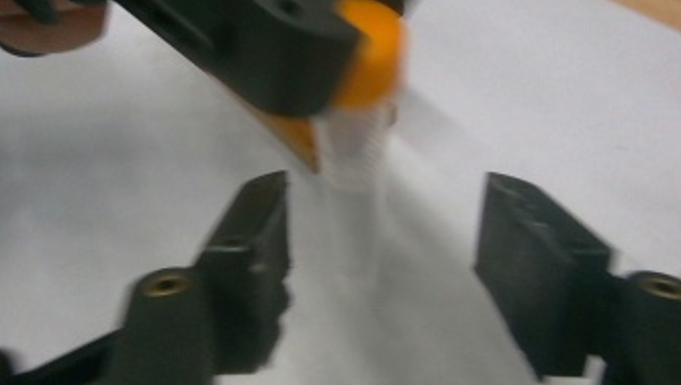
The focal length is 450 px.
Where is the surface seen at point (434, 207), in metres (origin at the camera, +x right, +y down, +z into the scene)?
(0.053, 0.009, 0.249)

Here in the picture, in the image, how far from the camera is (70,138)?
0.291m

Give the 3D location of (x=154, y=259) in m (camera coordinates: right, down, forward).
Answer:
(-0.097, 0.035, 0.233)

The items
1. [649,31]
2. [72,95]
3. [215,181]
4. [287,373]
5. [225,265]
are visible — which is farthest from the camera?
[649,31]

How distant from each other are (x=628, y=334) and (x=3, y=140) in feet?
1.156

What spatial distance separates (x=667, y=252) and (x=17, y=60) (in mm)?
459

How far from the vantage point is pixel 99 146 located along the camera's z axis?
0.286m

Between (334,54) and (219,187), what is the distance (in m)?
0.209

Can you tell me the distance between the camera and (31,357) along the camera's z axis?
0.202 m

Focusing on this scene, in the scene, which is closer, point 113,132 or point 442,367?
point 442,367

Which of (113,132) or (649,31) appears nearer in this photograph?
(113,132)

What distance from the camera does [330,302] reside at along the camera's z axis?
217 mm

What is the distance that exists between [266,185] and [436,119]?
0.216m

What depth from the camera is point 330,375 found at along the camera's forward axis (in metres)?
0.195

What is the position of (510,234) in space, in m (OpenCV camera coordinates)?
(0.034, 0.008, 0.088)

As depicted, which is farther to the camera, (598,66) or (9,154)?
(598,66)

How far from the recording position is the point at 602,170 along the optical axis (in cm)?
26.3

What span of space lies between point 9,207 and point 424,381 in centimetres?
24.7

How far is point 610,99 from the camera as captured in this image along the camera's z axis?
0.300 m

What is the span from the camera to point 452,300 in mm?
216

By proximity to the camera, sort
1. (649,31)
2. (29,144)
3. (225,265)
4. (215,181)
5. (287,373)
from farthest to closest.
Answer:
1. (649,31)
2. (29,144)
3. (215,181)
4. (287,373)
5. (225,265)

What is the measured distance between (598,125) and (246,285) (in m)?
0.286

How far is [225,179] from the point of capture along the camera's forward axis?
10.47 inches
